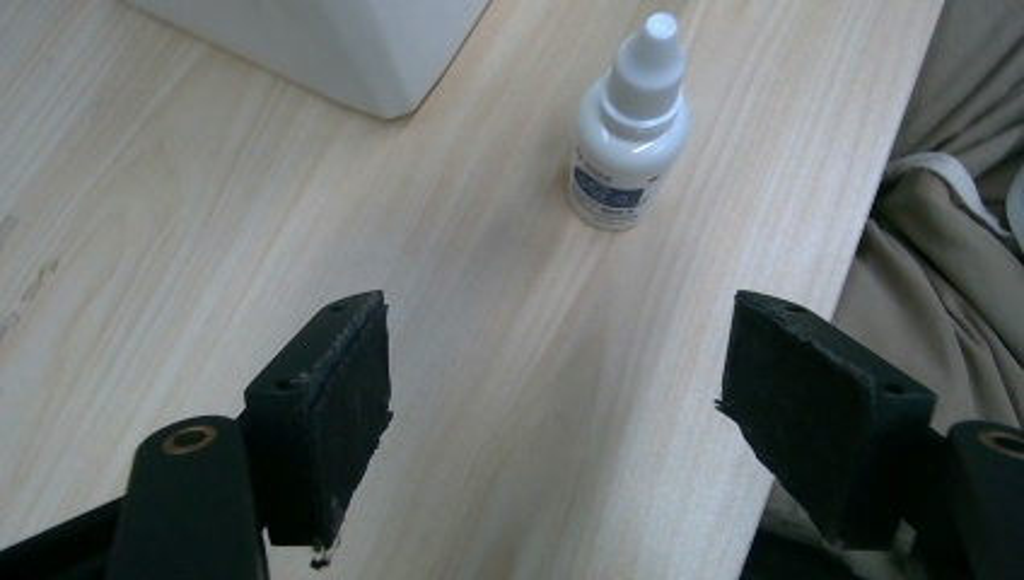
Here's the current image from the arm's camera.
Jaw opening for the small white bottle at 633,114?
That'd be about 2.9cm.

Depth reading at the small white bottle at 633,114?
12.8cm or so.

